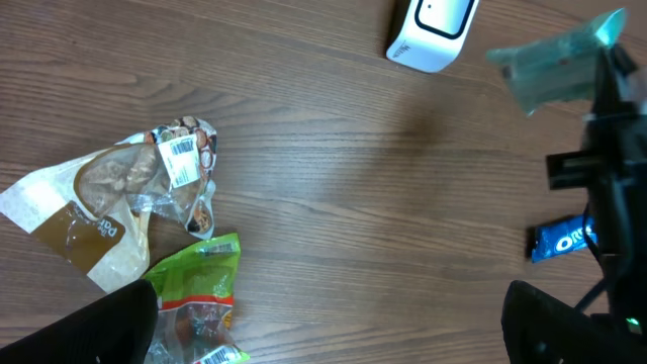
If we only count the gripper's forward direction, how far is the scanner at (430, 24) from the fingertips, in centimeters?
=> I'd say 39.5 cm.
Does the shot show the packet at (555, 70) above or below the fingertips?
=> The packet at (555, 70) appears above the fingertips in the shot.
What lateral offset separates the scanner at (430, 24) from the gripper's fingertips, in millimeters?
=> 134 mm to the right to line up with the scanner at (430, 24).
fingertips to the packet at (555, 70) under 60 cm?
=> yes
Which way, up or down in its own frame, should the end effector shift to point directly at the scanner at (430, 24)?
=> For pointing at the scanner at (430, 24), the required vertical shift in the gripper frame is up.
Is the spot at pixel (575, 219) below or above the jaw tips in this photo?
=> The spot at pixel (575, 219) appears above the jaw tips in the photo.
